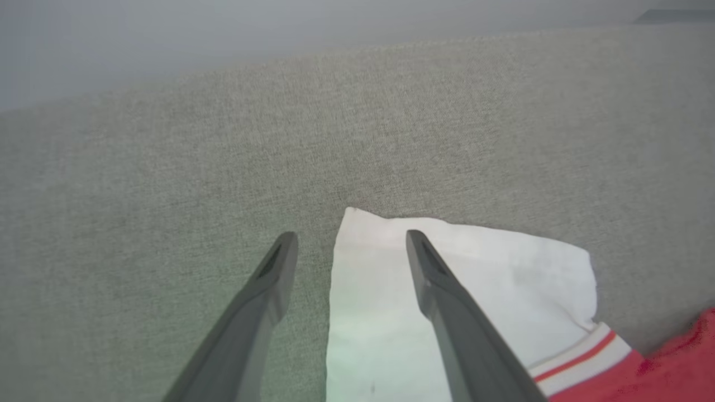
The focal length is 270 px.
Input: How far would I have to move to get from the spot at (106, 379) to the spot at (186, 313) in a straight line (cm)?
Output: 4.7 centimetres
Input: How far would I have to move to get from the spot at (630, 39) to the spot at (537, 46) in a straight line (cm)?
Output: 9.0 centimetres
Input: How far would I have to move to get from the spot at (480, 152) to the spot at (618, 352) in a straight line (cm)?
Output: 13.4 centimetres
Input: What's the camera depth reading for the spot at (630, 39) (cm)?
Output: 19.6 centimetres
Input: When you look at this picture and think about how far things are from the camera, which would you say is nearer, the spot at (537, 46) or the spot at (106, 379)?
Output: the spot at (106, 379)
Input: So how far away from us is the spot at (618, 352) in this picture (cm)?
Output: 14.2 centimetres
Input: is the spot at (133, 230) closer than 6 centimetres to the camera
Output: no
Input: Is the camera closer to the spot at (480, 152) than to the spot at (186, 313)?
Output: no
